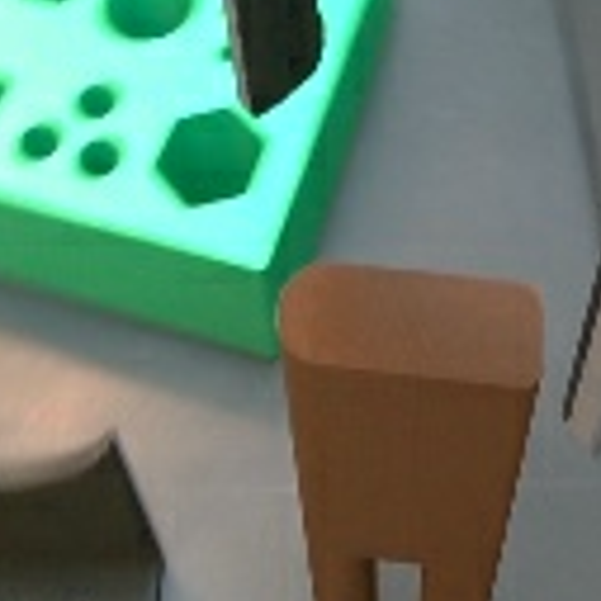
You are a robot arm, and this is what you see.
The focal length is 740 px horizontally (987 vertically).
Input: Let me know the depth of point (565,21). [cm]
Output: 46.9 centimeters
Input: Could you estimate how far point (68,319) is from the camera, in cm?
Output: 38.2 centimeters
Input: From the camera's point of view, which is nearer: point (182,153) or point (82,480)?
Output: point (82,480)
